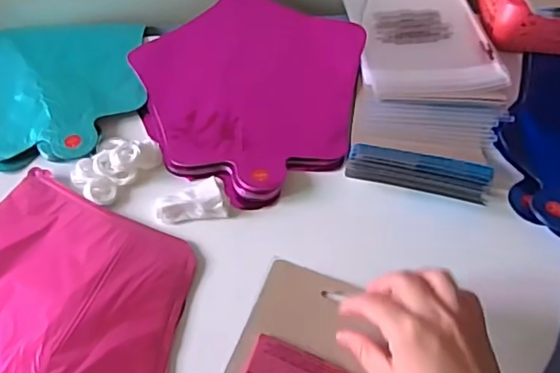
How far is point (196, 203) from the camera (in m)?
0.465
